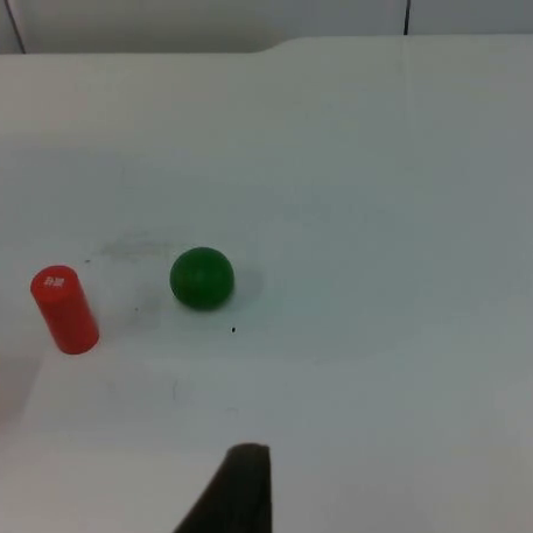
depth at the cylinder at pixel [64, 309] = 0.438m
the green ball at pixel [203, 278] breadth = 0.044m
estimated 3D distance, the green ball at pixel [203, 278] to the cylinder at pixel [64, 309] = 0.090m
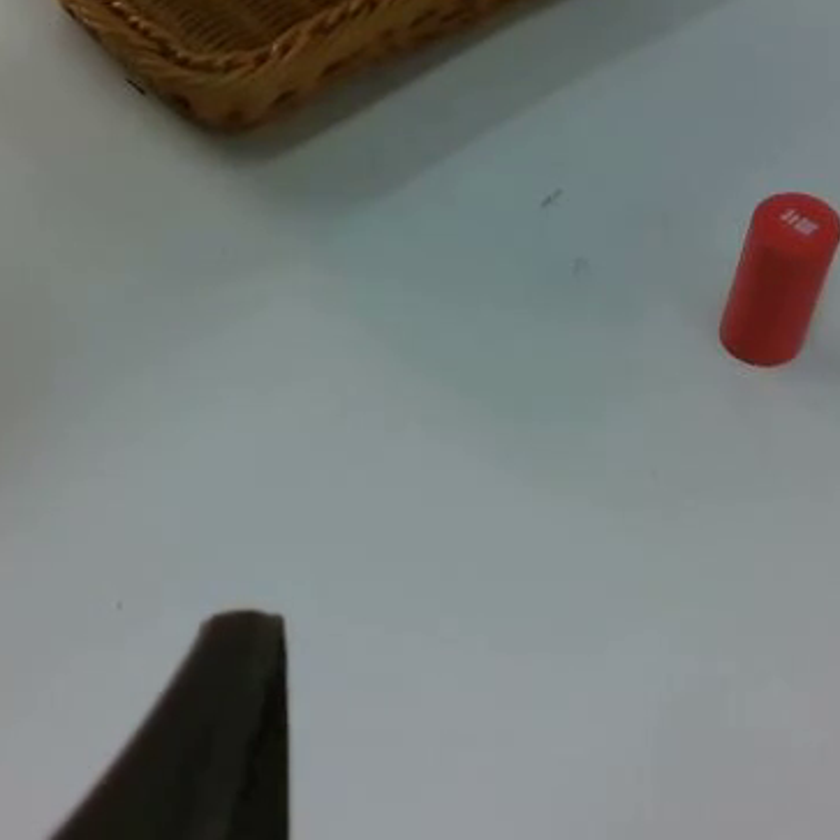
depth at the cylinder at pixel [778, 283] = 0.470m
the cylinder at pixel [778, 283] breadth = 0.028m
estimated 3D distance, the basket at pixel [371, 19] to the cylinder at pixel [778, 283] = 0.185m
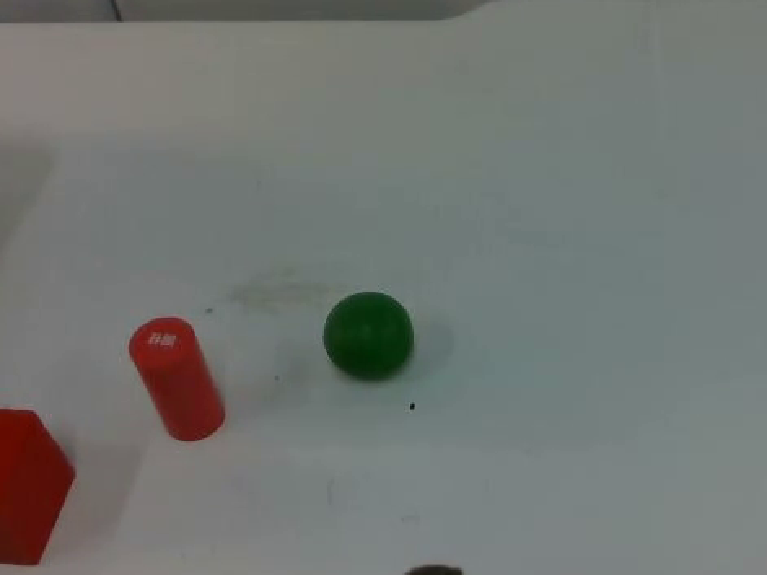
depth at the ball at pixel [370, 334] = 0.473m
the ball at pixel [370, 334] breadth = 0.044m
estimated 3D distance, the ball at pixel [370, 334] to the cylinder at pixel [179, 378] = 0.088m
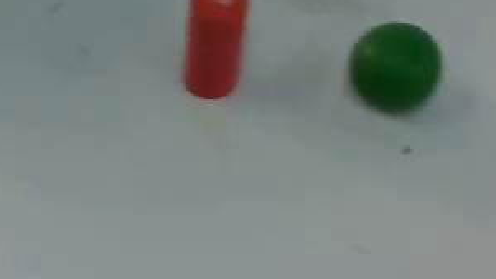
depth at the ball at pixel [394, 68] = 0.480m
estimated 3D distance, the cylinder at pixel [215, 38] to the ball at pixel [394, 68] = 0.087m
